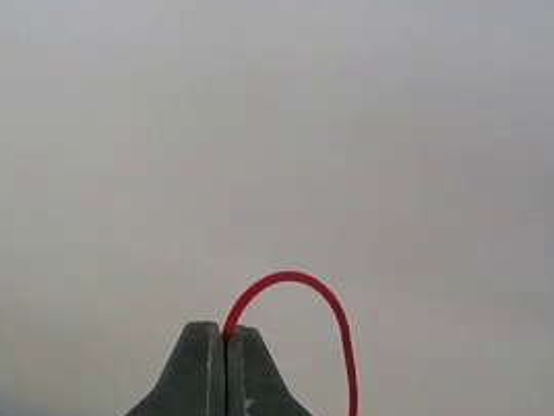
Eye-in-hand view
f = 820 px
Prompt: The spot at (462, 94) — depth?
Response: 43.2 centimetres

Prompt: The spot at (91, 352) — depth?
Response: 64.3 centimetres

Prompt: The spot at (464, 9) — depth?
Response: 40.5 centimetres

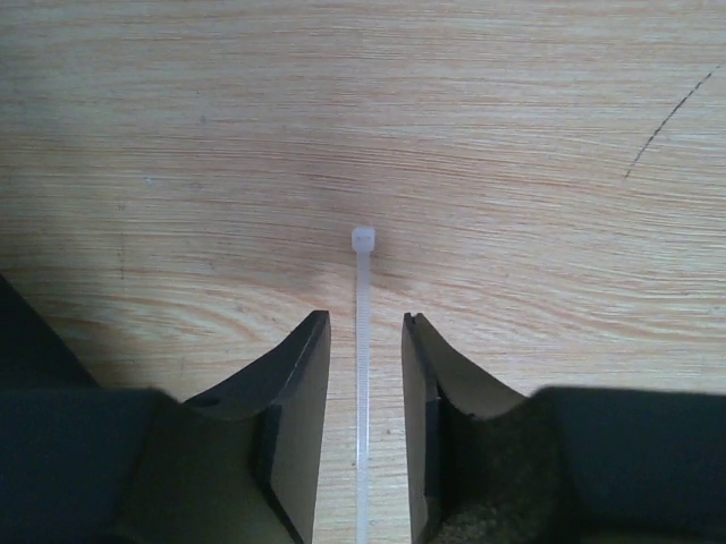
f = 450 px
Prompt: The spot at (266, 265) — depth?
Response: 16.0 centimetres

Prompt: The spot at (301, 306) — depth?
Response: 16.4 centimetres

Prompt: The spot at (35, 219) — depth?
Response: 15.2 centimetres

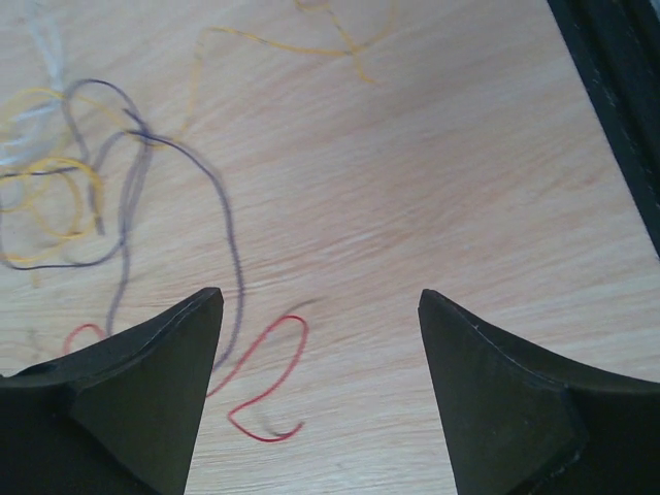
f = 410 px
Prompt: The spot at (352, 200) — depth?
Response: 26.6 centimetres

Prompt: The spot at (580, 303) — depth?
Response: 22.6 centimetres

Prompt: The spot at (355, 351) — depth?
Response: 26.1 centimetres

